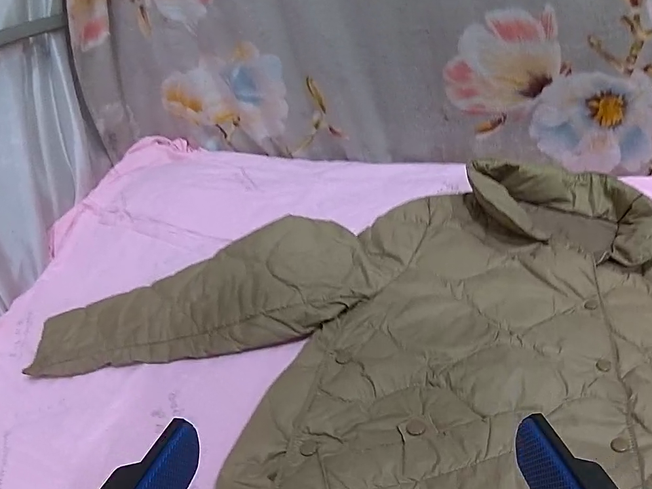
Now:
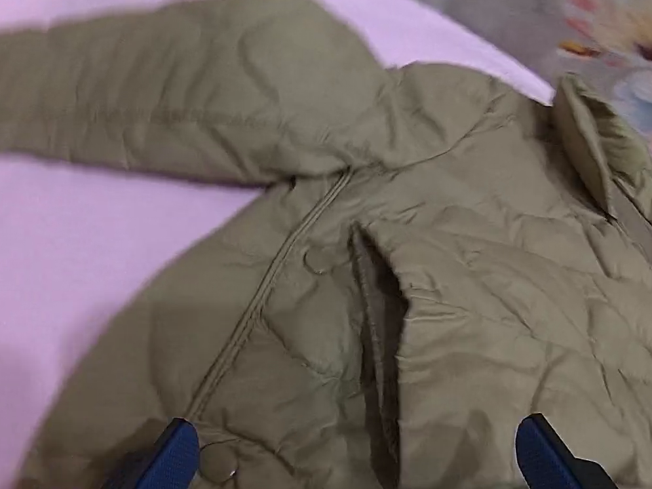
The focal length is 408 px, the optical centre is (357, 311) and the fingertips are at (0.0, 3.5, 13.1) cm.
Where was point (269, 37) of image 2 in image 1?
[280, 254]
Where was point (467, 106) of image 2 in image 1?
[413, 230]
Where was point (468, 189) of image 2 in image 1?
[421, 285]
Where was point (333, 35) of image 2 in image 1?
[315, 234]
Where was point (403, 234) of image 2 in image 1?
[378, 327]
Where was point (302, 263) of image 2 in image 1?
[334, 361]
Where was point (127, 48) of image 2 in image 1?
[210, 288]
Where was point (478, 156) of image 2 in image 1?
[426, 260]
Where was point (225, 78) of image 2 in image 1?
[268, 287]
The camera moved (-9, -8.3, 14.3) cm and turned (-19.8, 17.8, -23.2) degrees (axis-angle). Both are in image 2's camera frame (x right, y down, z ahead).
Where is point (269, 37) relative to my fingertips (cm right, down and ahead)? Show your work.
Match in image 1: (280, 254)
Lens distortion: too large to triangulate
Depth by eye: about 19.9 cm
Right of the camera: about -5.2 cm
Down from the camera: about -16.4 cm
Offset = (right, down, depth) - fingertips = (-5.2, -16.4, 19.9) - (0.0, 3.5, 13.1) = (-5.2, -19.9, 6.8) cm
Would closing now pinch that exact spot? no
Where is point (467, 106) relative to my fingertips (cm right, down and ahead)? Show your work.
Match in image 1: (413, 230)
Lens distortion: too large to triangulate
Depth by eye: about 27.3 cm
Right of the camera: about 8.4 cm
Down from the camera: about -15.5 cm
Offset = (right, down, depth) - fingertips = (8.4, -15.5, 27.3) - (0.0, 3.5, 13.1) = (8.4, -19.0, 14.2) cm
Would closing now pinch that exact spot? no
